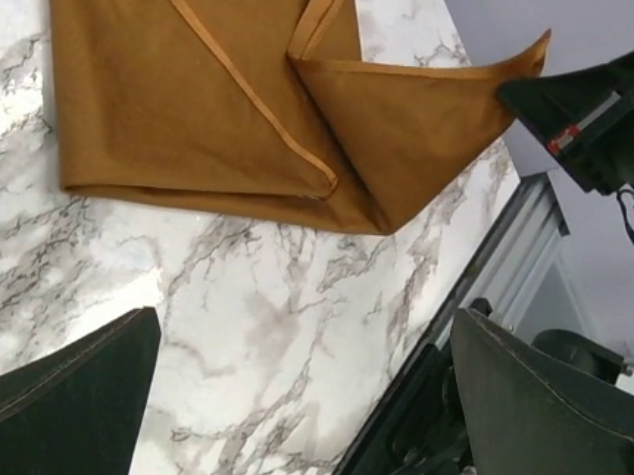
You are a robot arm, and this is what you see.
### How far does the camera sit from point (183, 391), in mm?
Close to 359 mm.

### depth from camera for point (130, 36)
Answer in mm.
349 mm, roughly.

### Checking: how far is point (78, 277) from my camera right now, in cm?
Point (78, 277) sits about 32.2 cm away.

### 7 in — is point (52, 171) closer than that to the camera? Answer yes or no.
No.

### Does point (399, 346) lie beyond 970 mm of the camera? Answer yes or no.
No.

